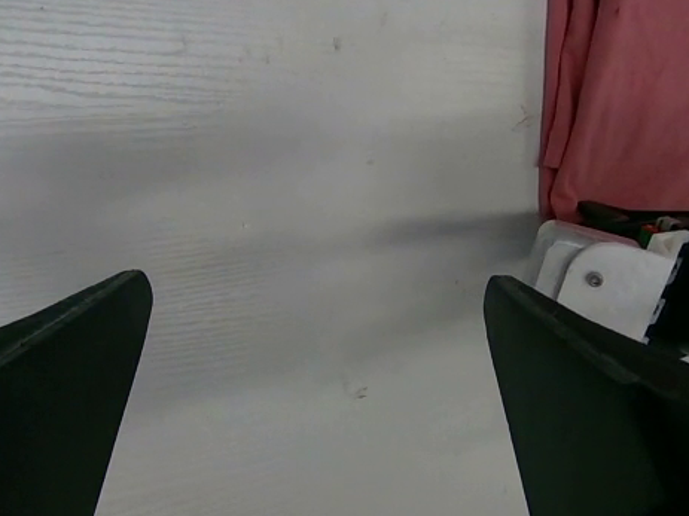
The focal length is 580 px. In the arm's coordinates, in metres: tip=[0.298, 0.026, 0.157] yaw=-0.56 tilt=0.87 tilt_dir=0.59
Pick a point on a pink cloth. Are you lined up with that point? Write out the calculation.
Pink cloth: pixel (682, 104)
Where the gripper would land if lowered straight down: (197, 225)
Gap right in the picture ≈ 0.302 m
Gap up in the picture ≈ 0.066 m
Picture right, in the arm's axes = (cos(yaw), sin(yaw)) = (cos(-0.56), sin(-0.56)) = (0.847, -0.531)
Picture up, in the arm's axes = (-sin(yaw), cos(yaw)) = (0.531, 0.847)
Move = gap right · picture right + gap up · picture up = 0.302 · (0.847, -0.531) + 0.066 · (0.531, 0.847) = (0.291, -0.104) m
Target = tip + move = (0.298, 0.026) + (0.291, -0.104) = (0.589, -0.078) m
Length of the move = √(0.291² + (-0.104)²) = 0.309 m
Lined up (within 0.02 m)? 0.309 ≥ 0.02, so no
